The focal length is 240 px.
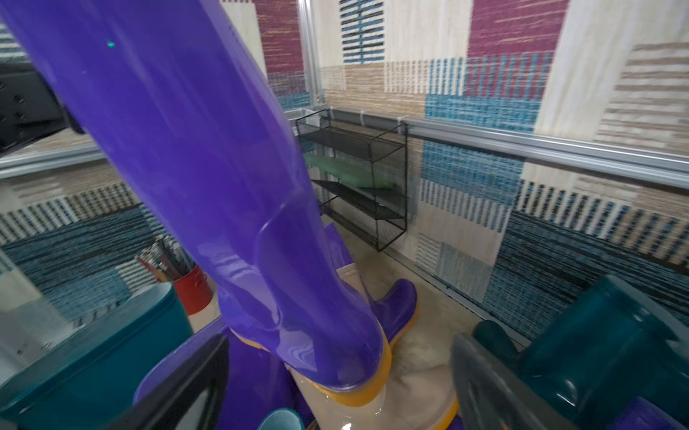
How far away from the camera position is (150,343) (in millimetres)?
324

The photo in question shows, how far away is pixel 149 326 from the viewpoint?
0.320m

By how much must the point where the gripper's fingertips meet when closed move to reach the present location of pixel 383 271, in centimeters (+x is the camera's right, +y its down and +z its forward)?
(12.9, 11.4, 62.8)

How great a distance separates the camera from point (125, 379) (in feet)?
1.013

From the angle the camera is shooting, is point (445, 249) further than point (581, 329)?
Yes

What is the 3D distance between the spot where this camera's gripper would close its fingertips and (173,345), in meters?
0.378

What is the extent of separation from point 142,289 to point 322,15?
0.920 metres

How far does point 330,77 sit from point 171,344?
2.417 ft

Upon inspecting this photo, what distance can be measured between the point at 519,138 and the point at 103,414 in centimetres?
70.5

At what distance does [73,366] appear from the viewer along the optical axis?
26.5 centimetres

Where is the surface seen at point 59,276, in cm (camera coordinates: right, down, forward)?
(-70.1, 14.8, 60.2)

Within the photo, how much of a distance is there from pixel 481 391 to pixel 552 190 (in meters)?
0.487

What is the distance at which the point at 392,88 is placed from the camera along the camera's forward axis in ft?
1.961

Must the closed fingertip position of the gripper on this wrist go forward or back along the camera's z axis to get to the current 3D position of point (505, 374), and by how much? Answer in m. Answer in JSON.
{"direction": "back", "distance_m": 0.023}

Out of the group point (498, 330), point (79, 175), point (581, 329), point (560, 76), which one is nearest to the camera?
point (581, 329)

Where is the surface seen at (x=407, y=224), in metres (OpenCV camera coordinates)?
(0.202, 0.033, 0.724)

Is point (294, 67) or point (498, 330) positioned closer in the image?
point (498, 330)

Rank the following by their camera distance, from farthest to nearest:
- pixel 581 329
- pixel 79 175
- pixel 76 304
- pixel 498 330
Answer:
1. pixel 76 304
2. pixel 79 175
3. pixel 498 330
4. pixel 581 329

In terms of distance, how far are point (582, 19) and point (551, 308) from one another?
466mm

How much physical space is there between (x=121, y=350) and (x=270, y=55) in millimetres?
733

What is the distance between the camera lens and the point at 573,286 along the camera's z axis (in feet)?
1.478

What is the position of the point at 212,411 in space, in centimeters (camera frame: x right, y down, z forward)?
(-4.4, 6.4, 8.4)

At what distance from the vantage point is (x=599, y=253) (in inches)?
16.01

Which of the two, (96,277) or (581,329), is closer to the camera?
(581,329)

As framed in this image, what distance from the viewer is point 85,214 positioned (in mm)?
595

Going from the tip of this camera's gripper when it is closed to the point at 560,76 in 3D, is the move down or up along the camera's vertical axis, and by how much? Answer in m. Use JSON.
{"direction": "up", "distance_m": 0.242}

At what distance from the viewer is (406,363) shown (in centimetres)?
50.0
